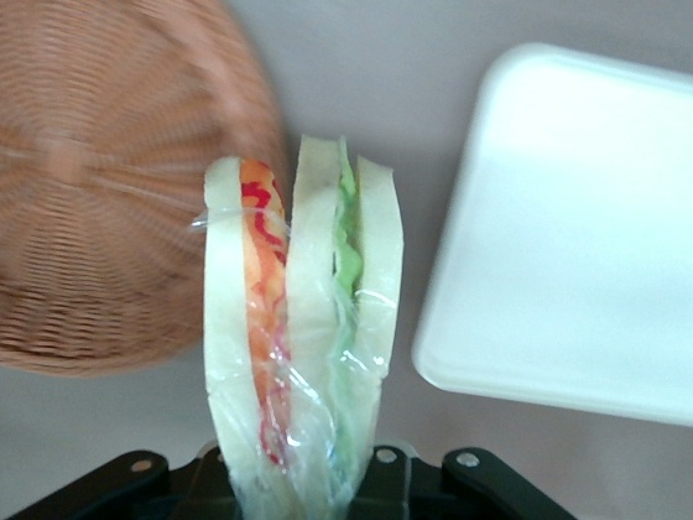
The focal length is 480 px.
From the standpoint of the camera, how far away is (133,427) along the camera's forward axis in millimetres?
423

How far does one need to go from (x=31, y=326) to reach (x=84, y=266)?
0.056 m

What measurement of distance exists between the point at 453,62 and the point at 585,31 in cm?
8.7

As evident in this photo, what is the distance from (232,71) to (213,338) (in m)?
0.194

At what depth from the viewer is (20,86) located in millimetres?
307

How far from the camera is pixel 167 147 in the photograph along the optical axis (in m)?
0.325

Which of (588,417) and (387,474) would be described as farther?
(588,417)

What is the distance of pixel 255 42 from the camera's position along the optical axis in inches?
12.16

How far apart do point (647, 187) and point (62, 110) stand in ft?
1.345

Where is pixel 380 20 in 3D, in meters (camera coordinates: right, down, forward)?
(0.022, -0.153, 0.307)

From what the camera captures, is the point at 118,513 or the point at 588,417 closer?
the point at 118,513

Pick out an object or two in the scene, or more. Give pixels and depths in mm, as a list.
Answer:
- basket (61,170): 327 mm
- sandwich (301,329): 120 mm

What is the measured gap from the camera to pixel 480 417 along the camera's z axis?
0.426 metres

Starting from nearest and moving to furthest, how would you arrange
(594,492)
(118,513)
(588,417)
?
(118,513) < (588,417) < (594,492)

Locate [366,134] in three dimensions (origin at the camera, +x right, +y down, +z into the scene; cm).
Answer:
(1.4, -8.7, 33.3)

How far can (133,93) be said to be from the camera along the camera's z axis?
0.311 meters

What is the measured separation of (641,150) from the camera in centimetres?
33.7

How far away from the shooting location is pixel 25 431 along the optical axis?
0.422m
